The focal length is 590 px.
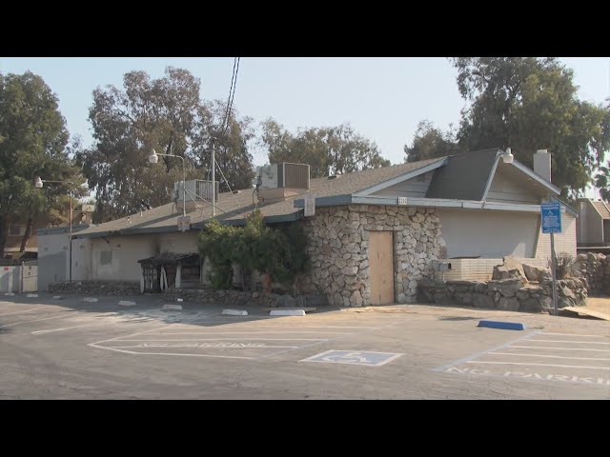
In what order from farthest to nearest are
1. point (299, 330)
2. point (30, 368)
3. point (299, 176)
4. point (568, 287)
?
1. point (299, 176)
2. point (568, 287)
3. point (299, 330)
4. point (30, 368)

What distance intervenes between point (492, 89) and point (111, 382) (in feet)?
123

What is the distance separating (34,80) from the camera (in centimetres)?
4909

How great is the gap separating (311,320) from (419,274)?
18.3 feet

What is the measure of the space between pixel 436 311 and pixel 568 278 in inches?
240

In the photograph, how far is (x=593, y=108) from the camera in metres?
36.4

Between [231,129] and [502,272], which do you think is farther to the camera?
[231,129]

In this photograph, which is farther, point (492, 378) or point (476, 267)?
point (476, 267)

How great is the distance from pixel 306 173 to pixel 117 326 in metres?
11.3

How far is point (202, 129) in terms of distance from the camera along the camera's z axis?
179 ft

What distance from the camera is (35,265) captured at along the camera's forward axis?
3872 cm

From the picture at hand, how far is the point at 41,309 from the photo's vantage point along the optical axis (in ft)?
71.7

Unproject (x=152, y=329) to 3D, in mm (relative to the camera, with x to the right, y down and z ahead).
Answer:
(-3941, 2615, 15227)

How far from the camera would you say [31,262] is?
40250 millimetres

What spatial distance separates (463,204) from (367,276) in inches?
177

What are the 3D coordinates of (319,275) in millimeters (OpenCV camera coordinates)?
(486, 1553, 19453)

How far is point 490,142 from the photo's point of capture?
3962 cm

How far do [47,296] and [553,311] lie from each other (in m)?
23.6

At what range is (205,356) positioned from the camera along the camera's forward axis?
1074 centimetres

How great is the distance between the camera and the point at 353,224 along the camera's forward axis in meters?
18.3

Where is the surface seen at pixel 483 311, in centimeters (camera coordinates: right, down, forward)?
(507, 237, 1677)

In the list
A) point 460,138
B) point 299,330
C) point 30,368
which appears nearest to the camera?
point 30,368
